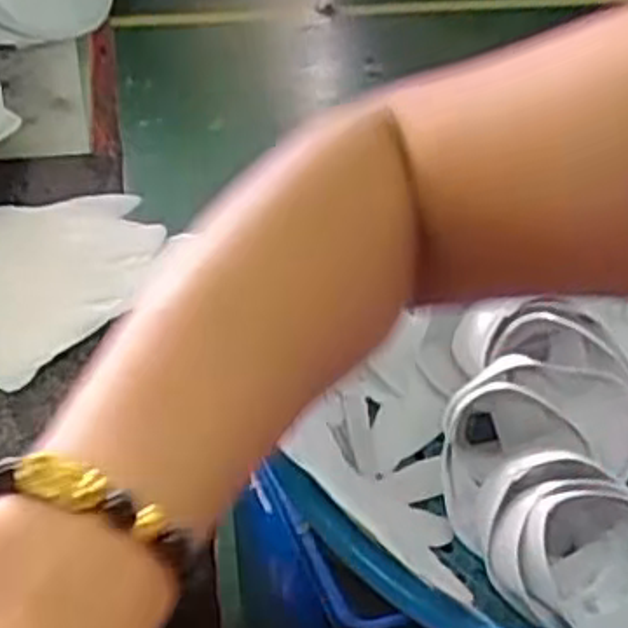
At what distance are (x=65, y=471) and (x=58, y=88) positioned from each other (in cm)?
47.9

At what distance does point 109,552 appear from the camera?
22.0 centimetres

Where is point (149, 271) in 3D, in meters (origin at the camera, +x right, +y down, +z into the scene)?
(-0.085, -0.022, 0.507)

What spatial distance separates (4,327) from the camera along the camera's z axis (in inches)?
18.23

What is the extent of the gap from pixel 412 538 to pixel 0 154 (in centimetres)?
40.3

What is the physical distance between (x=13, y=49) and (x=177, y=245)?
27.5cm

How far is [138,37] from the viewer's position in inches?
90.80

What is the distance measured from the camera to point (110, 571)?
0.219 metres

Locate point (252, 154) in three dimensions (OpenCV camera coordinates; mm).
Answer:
(-139, -345, 2199)

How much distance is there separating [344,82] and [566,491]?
1.811 metres

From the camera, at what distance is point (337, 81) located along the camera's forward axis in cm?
240.3

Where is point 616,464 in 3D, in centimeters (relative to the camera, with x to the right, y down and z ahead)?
(22.9, 11.6, 77.3)

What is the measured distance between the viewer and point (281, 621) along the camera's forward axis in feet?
2.597

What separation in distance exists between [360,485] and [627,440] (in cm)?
20.1

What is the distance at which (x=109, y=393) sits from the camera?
0.250m

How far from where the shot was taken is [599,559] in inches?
28.22

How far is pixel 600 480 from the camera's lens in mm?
700

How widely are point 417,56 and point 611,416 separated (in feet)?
6.048
